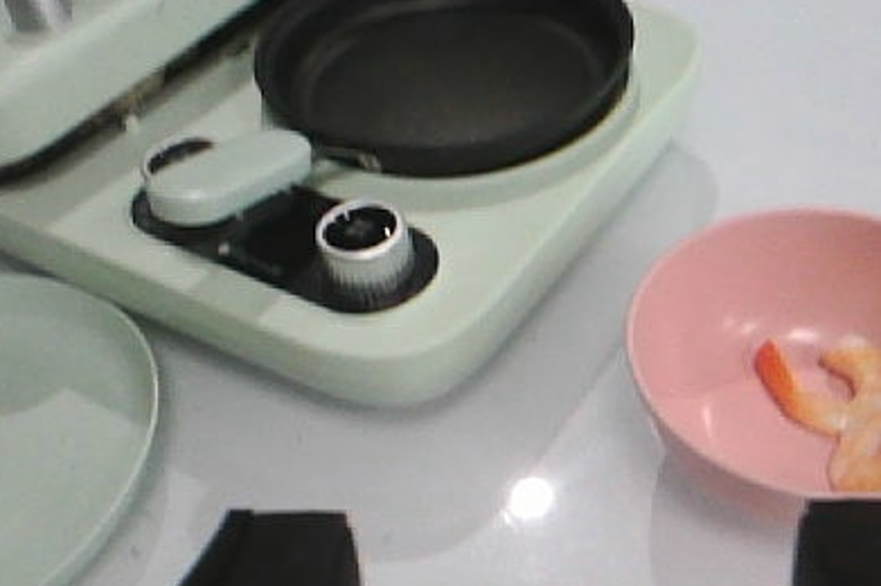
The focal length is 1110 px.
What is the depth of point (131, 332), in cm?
42.7
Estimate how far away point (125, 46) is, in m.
0.44
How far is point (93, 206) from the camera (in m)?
0.43
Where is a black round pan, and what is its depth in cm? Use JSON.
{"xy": [438, 61], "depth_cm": 49.7}
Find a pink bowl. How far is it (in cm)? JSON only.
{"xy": [798, 278], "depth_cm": 41.4}
